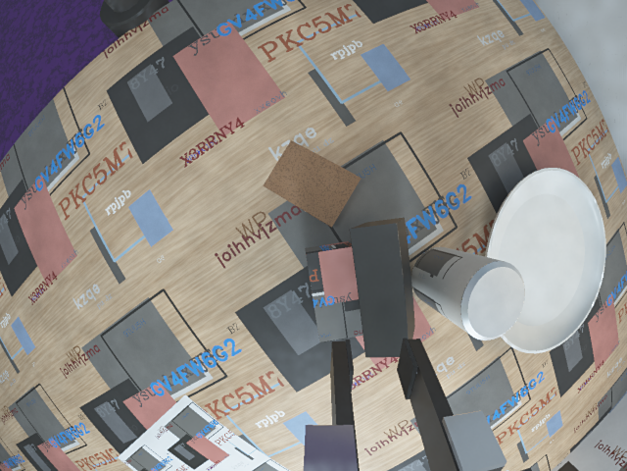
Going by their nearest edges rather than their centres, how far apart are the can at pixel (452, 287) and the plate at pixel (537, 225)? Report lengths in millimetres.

19 mm

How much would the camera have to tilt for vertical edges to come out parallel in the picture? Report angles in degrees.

86 deg

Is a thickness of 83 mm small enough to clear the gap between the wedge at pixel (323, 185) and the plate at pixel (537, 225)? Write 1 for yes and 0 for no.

1

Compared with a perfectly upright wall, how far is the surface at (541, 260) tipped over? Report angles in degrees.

90 deg

